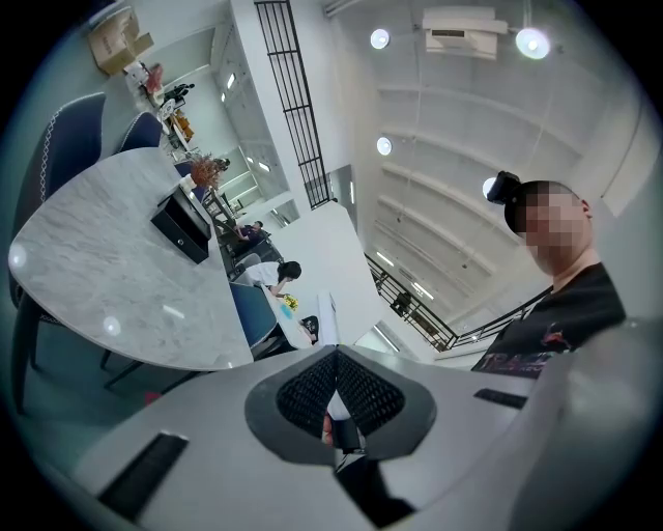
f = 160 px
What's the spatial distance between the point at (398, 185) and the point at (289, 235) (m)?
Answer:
4.04 meters.
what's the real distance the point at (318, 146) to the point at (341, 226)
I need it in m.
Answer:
2.28 meters.
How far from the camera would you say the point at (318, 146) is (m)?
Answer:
3.57 meters.
